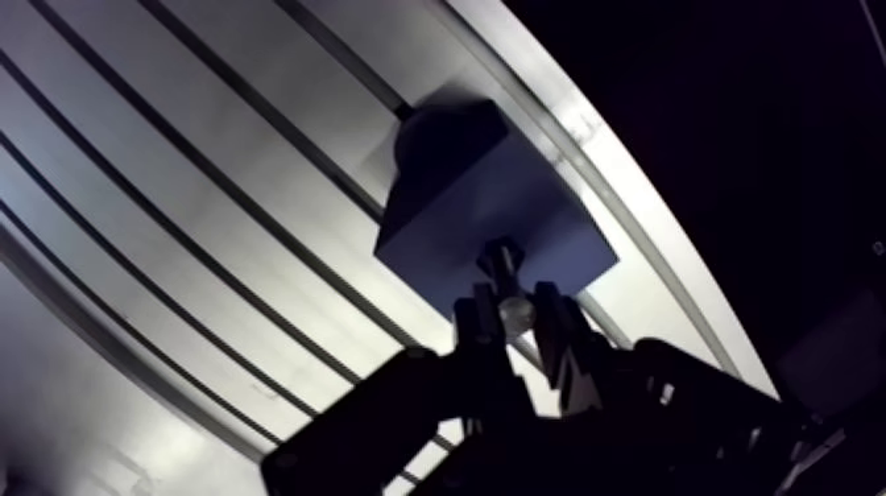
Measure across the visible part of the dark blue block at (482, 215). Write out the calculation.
Physical span ≈ 7.4 cm
Edges: (408, 281), (545, 161)
Span in pixels = √((545 − 408)² + (281 − 161)²) = 182 px
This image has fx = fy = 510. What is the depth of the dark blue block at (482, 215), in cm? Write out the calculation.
Depth = focal length × physical span / span in pixels = 510 × 7.4 / 182 = 20.7 cm
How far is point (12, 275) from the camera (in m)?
0.290
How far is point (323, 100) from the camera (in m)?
0.247
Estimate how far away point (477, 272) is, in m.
0.209
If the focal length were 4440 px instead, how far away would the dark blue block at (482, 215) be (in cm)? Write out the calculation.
Depth = focal length × physical span / span in pixels = 4440 × 7.4 / 182 = 180.5 cm
